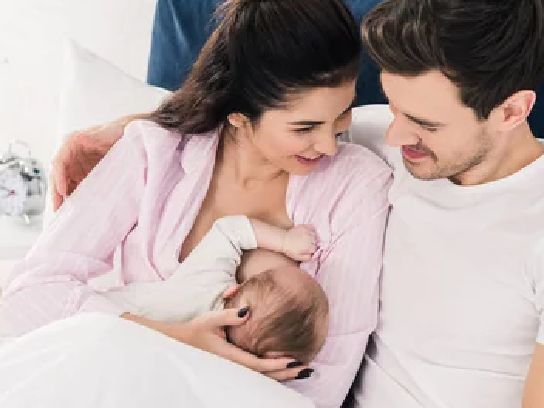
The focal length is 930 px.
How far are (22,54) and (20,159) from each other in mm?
418

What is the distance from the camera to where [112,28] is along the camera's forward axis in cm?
216

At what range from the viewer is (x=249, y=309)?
4.41 feet

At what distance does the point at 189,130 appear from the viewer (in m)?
1.52

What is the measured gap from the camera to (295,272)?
1367 millimetres

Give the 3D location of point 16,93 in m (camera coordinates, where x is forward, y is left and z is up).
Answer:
(2.40, 0.67, 0.29)

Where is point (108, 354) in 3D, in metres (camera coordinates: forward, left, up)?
(1.14, 0.20, -0.19)

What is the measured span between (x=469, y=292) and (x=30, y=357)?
0.59 meters

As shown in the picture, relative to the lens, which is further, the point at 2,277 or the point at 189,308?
the point at 2,277

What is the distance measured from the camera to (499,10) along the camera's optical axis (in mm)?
1131

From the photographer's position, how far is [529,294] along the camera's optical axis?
1208 millimetres

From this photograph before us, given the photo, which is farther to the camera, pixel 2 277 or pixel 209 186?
pixel 2 277

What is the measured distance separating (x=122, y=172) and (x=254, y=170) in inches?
8.5

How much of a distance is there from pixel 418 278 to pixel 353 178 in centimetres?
20

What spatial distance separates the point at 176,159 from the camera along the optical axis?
1.53 metres

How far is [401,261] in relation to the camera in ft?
4.50

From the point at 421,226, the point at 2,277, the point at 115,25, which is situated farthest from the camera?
the point at 2,277

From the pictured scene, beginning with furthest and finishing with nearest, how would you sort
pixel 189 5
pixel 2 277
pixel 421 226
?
1. pixel 2 277
2. pixel 189 5
3. pixel 421 226

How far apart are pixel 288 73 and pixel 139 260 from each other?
42 cm

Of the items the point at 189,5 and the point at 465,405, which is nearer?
the point at 465,405

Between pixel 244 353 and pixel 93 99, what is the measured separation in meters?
0.61

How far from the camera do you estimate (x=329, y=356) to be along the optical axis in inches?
54.5

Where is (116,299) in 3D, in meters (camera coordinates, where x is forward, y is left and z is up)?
(1.50, 0.25, -0.16)
